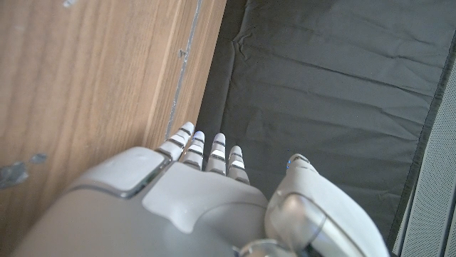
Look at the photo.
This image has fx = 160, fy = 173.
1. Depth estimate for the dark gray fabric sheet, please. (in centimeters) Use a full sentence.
From the viewpoint of this photo, the dark gray fabric sheet is 58.4 cm away.
